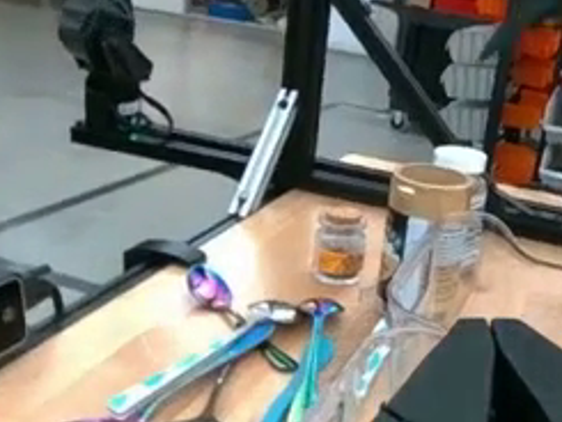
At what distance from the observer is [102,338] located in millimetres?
497

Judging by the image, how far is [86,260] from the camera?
2576 millimetres

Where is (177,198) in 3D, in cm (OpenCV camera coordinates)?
(-40.8, -5.2, 320.9)

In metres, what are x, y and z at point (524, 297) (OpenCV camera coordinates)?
(0.204, 0.072, 0.595)

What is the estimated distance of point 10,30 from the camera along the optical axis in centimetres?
584.8

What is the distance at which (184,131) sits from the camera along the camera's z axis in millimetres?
924

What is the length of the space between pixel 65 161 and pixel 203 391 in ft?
10.57

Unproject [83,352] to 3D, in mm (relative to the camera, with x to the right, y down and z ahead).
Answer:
(-117, 87, 480)

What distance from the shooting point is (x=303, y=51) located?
2.518ft

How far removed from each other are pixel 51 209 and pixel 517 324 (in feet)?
9.84

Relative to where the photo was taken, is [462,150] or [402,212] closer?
[402,212]

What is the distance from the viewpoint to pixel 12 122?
4.04 m

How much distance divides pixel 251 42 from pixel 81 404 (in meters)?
5.11

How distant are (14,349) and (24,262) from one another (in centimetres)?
216.2

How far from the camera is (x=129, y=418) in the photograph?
0.40 m

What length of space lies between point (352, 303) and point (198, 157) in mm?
356

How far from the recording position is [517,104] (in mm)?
2643

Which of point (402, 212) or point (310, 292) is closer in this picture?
point (402, 212)

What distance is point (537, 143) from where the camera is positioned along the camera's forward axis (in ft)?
8.22

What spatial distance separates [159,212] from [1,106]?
1.72 metres
